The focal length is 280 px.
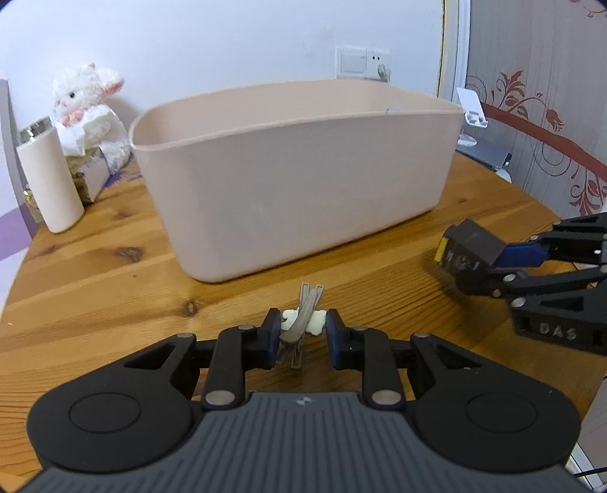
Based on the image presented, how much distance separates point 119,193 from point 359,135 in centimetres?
36.0

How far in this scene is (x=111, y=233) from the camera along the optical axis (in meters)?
0.275

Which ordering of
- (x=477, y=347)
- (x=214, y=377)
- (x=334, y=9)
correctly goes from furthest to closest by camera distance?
(x=334, y=9) > (x=477, y=347) > (x=214, y=377)

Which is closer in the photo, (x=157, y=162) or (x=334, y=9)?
(x=157, y=162)

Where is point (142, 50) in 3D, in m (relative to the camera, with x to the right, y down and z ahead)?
(-0.330, -0.397, 0.401)

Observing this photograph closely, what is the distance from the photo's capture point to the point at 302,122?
147 millimetres

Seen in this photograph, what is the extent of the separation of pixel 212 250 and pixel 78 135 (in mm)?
361

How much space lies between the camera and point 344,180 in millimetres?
190

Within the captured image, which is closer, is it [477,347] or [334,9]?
[477,347]

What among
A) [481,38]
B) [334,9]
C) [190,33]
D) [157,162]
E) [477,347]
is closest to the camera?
[157,162]

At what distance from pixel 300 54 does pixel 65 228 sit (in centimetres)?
59.4

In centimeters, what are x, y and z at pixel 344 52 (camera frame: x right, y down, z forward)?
(10.0, -48.6, 58.7)

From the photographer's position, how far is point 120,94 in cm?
43.4

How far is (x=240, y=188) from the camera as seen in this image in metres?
0.161

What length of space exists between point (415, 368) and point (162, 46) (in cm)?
64.8

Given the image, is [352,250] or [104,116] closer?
[352,250]

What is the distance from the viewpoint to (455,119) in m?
0.206

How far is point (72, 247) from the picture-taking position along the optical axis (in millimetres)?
255

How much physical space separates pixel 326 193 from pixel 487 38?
2.913 feet

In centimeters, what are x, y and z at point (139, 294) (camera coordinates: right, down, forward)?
(-13.8, 4.0, 20.5)

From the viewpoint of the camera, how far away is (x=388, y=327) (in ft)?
0.598

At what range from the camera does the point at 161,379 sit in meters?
0.062

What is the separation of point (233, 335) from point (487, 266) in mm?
160
